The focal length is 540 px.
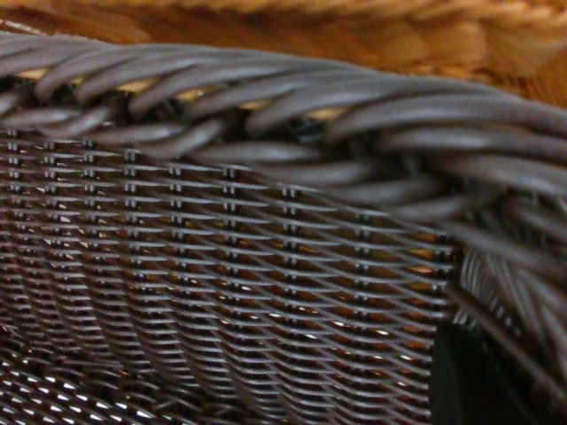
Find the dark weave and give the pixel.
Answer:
(231, 266)

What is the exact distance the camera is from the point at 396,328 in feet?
0.572
